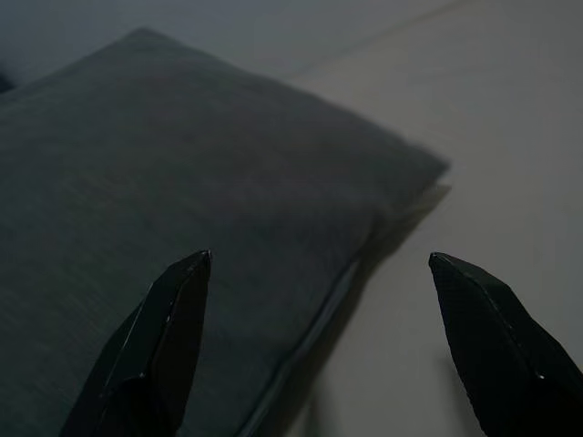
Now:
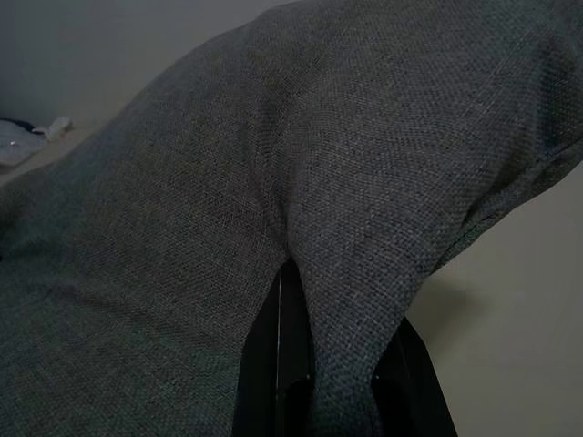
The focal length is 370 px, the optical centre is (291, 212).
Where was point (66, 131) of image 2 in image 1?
hidden
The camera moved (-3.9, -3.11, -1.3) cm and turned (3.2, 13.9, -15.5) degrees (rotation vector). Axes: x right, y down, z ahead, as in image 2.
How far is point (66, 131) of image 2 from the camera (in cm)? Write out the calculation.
Match in image 1: hidden, so can't triangulate
Depth ≈ 93.2 cm
